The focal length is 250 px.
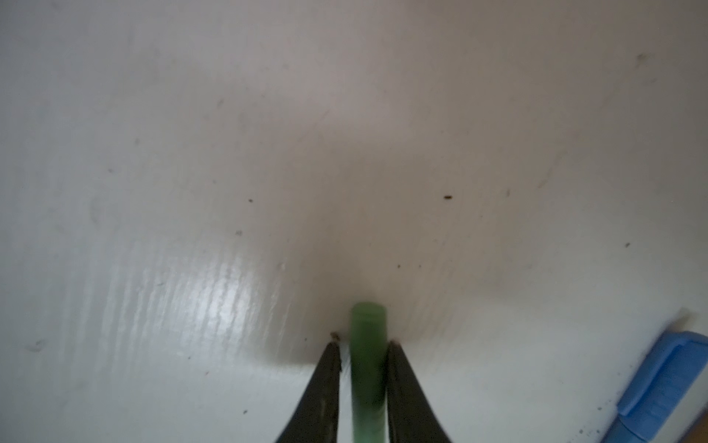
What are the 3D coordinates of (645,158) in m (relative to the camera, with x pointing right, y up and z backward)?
(0.117, 0.022, -0.102)

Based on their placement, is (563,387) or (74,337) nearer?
(74,337)

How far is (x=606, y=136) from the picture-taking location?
0.10 m

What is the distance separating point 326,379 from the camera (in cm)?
7.4

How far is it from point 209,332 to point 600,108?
0.525ft

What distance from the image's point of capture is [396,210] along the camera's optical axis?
0.09 m

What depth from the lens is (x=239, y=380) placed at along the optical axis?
92mm

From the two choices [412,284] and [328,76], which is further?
[412,284]

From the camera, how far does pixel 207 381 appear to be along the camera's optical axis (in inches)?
3.49

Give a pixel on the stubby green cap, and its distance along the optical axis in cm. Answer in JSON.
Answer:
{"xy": [369, 329], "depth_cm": 8.9}

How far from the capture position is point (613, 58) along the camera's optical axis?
0.291 ft

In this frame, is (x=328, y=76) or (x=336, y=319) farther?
(x=336, y=319)

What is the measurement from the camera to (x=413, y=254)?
3.68 inches

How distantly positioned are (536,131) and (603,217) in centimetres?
5.1

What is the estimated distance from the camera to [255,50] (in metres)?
0.07

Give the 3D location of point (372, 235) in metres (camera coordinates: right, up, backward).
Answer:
(0.003, -0.007, -0.088)

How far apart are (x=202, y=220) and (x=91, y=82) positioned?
1.59 inches

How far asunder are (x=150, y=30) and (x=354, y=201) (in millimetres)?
68
